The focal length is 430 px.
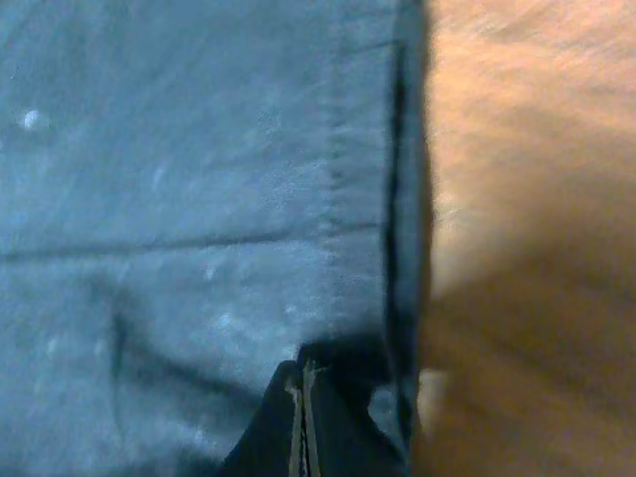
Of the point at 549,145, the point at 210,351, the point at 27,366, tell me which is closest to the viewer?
the point at 549,145

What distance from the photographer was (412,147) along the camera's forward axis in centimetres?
9.2

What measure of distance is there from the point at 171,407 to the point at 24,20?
5.48 inches

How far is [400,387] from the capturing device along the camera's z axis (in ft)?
0.301

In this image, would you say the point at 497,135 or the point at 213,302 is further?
the point at 213,302

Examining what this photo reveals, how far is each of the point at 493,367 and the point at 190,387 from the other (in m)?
0.073

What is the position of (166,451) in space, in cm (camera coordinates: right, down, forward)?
(-4.1, 5.7, 11.3)

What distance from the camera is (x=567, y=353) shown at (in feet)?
0.263

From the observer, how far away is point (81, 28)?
0.133 m

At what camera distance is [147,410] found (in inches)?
4.53

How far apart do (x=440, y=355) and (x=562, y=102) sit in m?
0.053

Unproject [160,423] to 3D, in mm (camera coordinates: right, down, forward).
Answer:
(-42, 50, 113)

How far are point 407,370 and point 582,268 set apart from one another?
38 mm

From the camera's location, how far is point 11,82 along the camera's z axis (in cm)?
14.7

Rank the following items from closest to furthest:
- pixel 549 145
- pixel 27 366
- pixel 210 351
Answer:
pixel 549 145 → pixel 210 351 → pixel 27 366

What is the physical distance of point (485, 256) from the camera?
0.085 m

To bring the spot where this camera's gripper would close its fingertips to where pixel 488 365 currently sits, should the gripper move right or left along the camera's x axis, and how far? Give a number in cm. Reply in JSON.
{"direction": "right", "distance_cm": 3.8}

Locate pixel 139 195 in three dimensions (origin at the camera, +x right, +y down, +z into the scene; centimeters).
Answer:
(-5.2, -1.3, 12.3)

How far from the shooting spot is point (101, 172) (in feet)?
0.425

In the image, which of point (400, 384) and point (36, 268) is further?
point (36, 268)

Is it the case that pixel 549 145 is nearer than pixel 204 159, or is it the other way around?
pixel 549 145

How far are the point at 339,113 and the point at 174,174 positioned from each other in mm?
51

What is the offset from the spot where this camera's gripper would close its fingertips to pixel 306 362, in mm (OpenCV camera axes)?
(2, -7, 2)

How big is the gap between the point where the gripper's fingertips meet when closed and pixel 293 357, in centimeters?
0.9

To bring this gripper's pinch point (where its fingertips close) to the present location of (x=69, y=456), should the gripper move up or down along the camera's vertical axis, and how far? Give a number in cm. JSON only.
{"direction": "down", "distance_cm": 3.1}

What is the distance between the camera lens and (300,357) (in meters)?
0.100
